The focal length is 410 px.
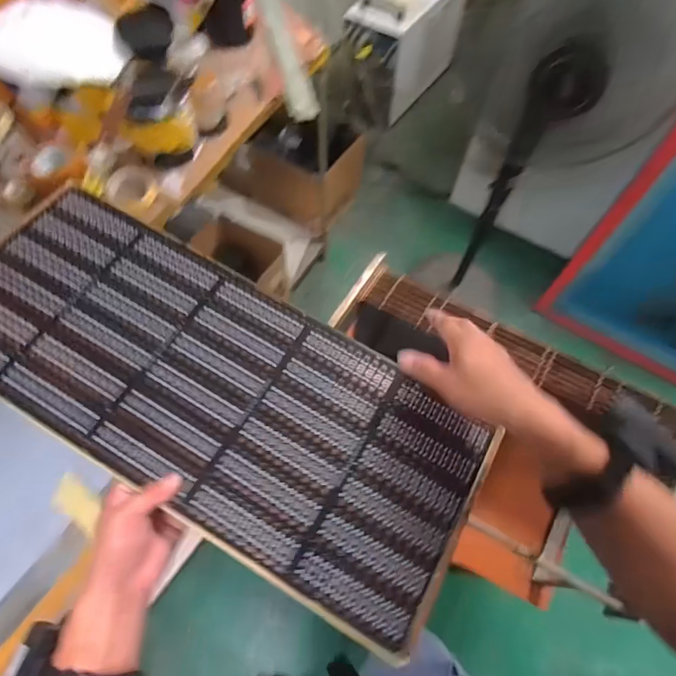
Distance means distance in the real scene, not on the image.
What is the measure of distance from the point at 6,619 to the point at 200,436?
0.38 metres

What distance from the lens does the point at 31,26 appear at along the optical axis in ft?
2.67

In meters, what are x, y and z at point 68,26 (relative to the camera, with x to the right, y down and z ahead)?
(-0.518, -0.585, 0.832)

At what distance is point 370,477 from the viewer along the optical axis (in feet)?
1.33

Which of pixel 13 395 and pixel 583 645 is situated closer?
pixel 13 395

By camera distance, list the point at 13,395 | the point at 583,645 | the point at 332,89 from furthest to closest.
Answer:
the point at 332,89, the point at 583,645, the point at 13,395

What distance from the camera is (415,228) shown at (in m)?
2.00

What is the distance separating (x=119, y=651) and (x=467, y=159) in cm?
177.5

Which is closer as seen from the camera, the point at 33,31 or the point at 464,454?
the point at 464,454

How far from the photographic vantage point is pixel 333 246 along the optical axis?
2142 millimetres

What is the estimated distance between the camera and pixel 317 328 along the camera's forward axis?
1.562 ft

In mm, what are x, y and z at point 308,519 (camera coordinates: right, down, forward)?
(-30, 179, 377)

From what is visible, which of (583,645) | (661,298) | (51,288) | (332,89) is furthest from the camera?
(332,89)

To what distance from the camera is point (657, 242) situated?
1.38 meters

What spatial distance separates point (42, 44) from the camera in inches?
32.08

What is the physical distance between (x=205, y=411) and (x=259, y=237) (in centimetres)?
112.8

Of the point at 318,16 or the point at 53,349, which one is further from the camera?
the point at 318,16

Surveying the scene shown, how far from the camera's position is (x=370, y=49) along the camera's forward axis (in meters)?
1.96

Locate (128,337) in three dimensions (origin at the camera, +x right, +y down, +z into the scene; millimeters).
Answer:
(-233, 2, 444)

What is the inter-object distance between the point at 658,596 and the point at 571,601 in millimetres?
1042

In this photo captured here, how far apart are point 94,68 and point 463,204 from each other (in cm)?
132.3

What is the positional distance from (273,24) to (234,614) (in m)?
1.77

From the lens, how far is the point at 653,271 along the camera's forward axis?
1423 millimetres
